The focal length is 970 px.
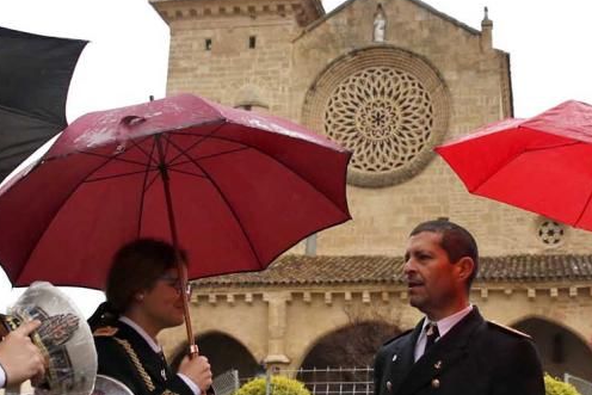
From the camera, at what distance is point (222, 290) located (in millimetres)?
24257

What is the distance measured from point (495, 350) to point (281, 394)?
8880mm

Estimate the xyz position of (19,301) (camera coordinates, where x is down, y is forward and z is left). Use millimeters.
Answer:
(254, 2458, 663)

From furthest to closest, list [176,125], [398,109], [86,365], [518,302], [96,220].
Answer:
[398,109] > [518,302] > [96,220] > [176,125] > [86,365]

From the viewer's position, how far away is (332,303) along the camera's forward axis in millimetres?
23493

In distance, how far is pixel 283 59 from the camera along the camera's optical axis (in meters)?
28.4

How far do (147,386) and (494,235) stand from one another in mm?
22696

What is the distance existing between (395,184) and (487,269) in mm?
4136

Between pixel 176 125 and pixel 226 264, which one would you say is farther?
pixel 226 264

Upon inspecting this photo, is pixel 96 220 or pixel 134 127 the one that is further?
pixel 96 220

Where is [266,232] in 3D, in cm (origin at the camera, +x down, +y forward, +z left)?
(15, 438, 12)

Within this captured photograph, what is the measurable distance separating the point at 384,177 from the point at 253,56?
5.51 meters

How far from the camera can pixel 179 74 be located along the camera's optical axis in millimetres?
29586

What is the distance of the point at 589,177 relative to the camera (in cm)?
419

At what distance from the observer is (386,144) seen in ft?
88.8

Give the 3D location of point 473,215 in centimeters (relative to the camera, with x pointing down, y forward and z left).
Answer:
(47, 2568, -474)

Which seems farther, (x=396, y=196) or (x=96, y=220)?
(x=396, y=196)

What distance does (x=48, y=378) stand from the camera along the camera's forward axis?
236 centimetres

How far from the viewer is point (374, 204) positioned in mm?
26406

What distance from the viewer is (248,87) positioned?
2831 cm

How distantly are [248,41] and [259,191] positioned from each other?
82.1ft

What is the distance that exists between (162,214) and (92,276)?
40 cm

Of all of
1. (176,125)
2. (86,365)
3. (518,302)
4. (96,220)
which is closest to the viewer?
(86,365)
